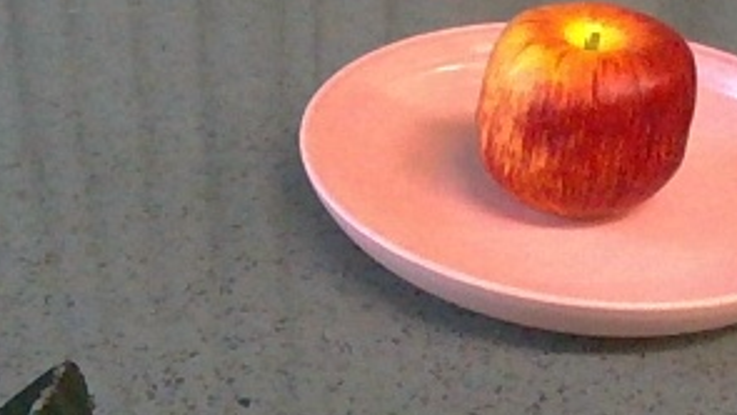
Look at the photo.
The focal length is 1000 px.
From this photo, how wide is the apple, in cm? A rough figure will do.
Maybe 7 centimeters.
Please tell me the depth of the apple as seen from the camera. (Unit: cm) A rough figure will do.
Depth: 30 centimeters.
